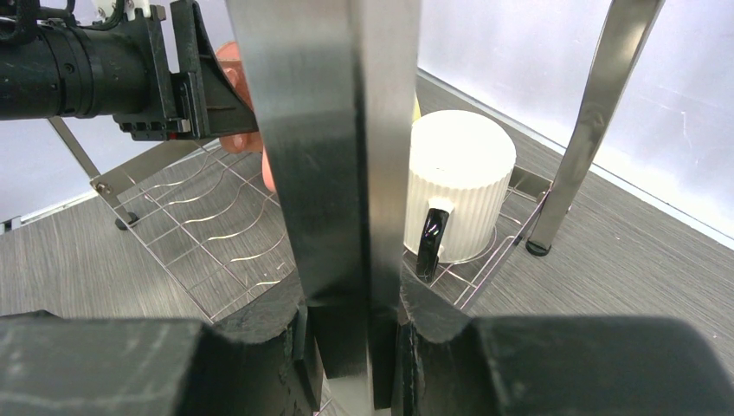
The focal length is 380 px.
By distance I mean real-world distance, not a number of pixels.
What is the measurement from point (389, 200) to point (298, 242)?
0.020m

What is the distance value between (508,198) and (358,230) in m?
0.400

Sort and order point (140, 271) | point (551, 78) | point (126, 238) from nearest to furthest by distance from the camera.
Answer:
1. point (140, 271)
2. point (126, 238)
3. point (551, 78)

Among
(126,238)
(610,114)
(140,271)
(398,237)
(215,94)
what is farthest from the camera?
(126,238)

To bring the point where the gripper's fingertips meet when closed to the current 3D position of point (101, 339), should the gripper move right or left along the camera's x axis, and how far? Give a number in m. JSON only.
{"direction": "left", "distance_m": 0.020}

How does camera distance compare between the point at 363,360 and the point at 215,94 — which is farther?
the point at 215,94

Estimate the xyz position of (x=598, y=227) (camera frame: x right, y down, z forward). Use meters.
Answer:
(0.250, 0.015, 0.393)

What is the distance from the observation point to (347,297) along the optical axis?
77 millimetres

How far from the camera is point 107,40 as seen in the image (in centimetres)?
24.2

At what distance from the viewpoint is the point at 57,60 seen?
0.714 feet

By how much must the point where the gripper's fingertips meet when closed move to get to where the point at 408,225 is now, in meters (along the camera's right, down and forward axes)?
(0.041, -0.008, 0.158)

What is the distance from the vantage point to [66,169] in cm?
51.5

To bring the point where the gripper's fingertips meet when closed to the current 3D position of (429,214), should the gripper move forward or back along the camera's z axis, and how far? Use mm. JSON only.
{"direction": "forward", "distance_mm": 111}

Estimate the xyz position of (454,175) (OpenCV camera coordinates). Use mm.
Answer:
(63, -25, 254)

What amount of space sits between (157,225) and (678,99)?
571mm

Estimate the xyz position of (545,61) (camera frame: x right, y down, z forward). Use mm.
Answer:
(234, -193, 473)

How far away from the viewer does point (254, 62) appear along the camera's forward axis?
0.052 metres

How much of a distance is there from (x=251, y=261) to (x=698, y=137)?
469mm

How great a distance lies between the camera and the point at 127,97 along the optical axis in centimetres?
25.6

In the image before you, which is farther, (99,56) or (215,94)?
(215,94)

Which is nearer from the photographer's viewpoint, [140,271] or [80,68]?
[80,68]

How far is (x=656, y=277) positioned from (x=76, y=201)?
0.660 metres

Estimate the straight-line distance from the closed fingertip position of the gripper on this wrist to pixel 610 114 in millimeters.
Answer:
187

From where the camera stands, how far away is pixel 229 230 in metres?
0.421

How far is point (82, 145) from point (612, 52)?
59.9cm

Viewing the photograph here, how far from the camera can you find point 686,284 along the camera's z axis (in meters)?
0.340

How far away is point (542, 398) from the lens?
0.098 ft
